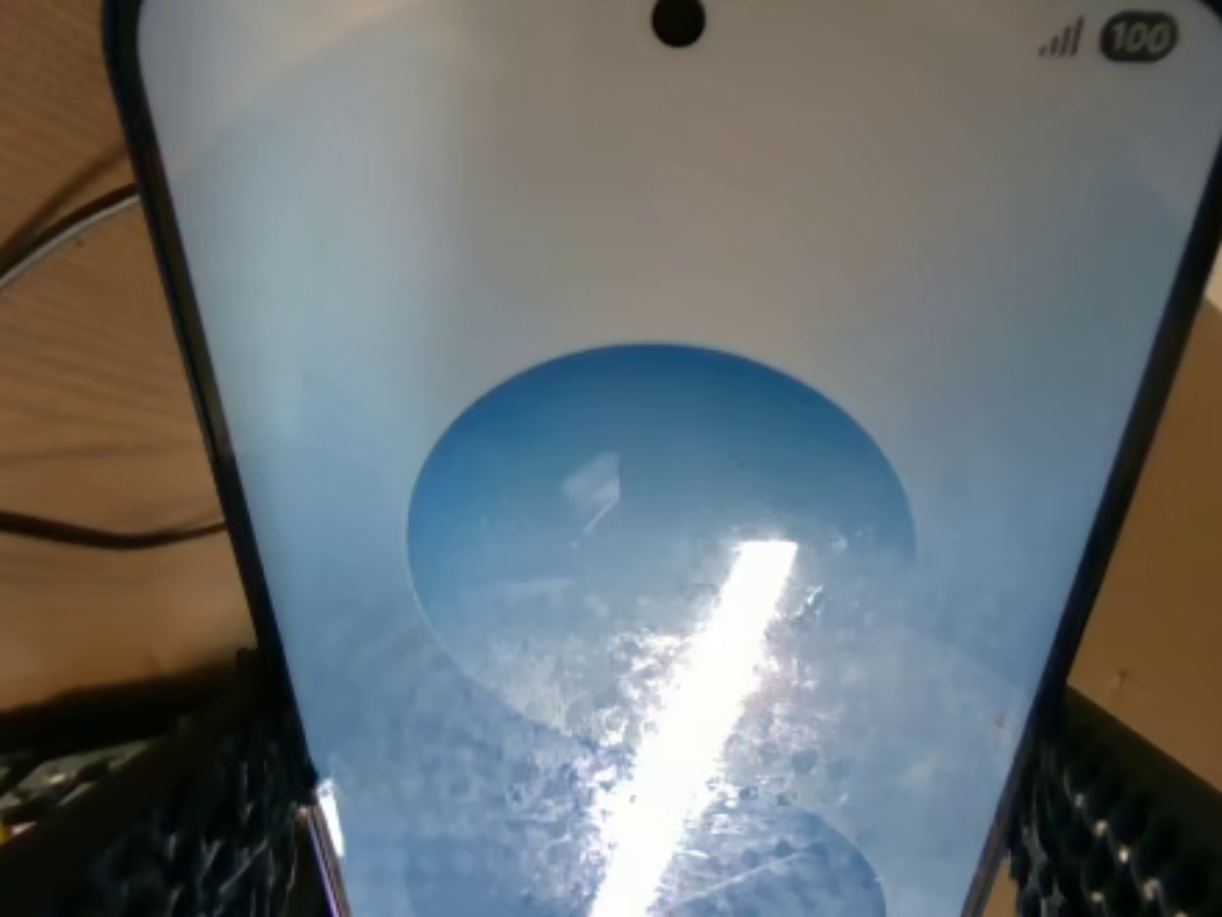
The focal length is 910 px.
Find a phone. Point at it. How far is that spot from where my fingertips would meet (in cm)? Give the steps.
Where the fingertips would meet: at (656, 738), depth ~ 9.5 cm
Phone: at (687, 226), depth ~ 6.4 cm
Ahead = object depth - fingertip depth = 6.4 - 9.5 = -3.1 cm
Right of the fingertips ~ 0.2 cm
Down from the fingertips ~ -4.7 cm
Total distance = sqrt(ahead**2 + right**2 + down**2) = sqrt((-3.1)**2 + 0.2**2 + (-4.7)**2) = 5.6 cm
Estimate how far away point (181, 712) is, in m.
0.52
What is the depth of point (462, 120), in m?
0.06
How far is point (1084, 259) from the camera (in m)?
0.06
